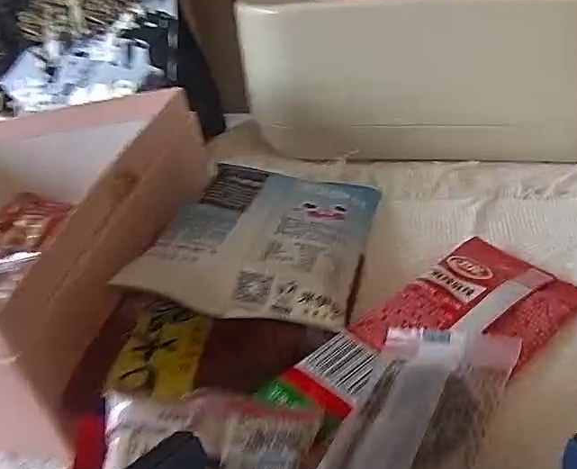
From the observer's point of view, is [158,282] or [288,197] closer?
[158,282]

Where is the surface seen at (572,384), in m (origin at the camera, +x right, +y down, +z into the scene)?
(0.100, 0.053, 0.218)

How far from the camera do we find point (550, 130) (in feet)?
1.11

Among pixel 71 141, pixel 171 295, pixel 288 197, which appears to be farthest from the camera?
pixel 71 141

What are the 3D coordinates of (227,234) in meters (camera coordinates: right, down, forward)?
(-0.025, 0.000, 0.279)

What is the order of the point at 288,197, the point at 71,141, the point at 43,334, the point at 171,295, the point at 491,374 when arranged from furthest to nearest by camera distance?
the point at 71,141
the point at 288,197
the point at 171,295
the point at 43,334
the point at 491,374

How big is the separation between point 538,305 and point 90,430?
0.563 feet

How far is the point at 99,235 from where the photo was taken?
0.875 feet

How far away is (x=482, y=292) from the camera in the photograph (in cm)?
25.3

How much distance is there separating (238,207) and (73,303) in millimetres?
91

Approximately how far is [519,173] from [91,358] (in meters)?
0.24

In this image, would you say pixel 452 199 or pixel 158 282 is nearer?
pixel 158 282

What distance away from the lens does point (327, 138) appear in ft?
1.27

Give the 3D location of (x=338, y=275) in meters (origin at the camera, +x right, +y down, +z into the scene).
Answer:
(0.020, 0.016, 0.266)

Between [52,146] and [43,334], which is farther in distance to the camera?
[52,146]

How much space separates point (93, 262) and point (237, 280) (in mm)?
59

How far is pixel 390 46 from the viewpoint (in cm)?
34.4

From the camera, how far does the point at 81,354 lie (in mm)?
245

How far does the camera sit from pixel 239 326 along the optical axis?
0.816 feet

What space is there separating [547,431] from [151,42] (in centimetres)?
32.9

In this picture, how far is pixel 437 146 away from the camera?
367mm

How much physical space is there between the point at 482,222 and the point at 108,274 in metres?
0.17

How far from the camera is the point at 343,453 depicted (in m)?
0.19
